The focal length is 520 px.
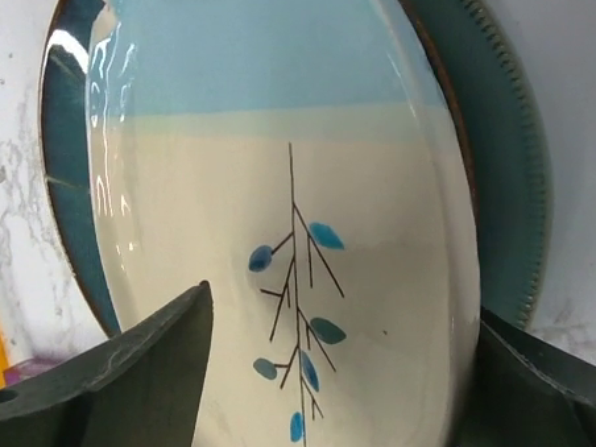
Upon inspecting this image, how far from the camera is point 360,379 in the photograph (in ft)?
0.471

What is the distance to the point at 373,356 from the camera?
139 millimetres

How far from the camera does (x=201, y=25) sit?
0.165 m

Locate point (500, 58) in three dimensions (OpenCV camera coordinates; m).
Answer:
(0.059, -0.048, 0.146)

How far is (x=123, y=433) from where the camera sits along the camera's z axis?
0.285 ft

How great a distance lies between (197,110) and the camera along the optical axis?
0.177 meters

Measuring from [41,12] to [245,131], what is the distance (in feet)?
0.677

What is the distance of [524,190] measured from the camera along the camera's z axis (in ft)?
0.495

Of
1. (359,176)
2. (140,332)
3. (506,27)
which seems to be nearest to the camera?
(140,332)

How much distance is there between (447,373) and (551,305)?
6.7 centimetres

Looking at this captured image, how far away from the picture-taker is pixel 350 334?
0.145 m

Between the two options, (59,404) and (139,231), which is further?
(139,231)

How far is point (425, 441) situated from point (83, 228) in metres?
0.193

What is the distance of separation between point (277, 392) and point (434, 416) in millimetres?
65

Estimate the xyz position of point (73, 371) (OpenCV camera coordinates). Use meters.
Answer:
(-0.038, 0.025, 0.090)

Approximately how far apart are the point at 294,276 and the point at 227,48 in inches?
2.87

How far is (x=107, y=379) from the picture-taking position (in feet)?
0.278

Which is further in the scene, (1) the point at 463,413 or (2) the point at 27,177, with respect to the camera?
(2) the point at 27,177

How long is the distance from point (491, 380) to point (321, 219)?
66 mm

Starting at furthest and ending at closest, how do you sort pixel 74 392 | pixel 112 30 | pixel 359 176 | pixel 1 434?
pixel 112 30 > pixel 359 176 > pixel 74 392 > pixel 1 434

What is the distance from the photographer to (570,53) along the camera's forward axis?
146 millimetres

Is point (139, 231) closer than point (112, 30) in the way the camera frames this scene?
No

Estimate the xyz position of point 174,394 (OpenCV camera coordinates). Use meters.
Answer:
(-0.027, 0.038, 0.115)
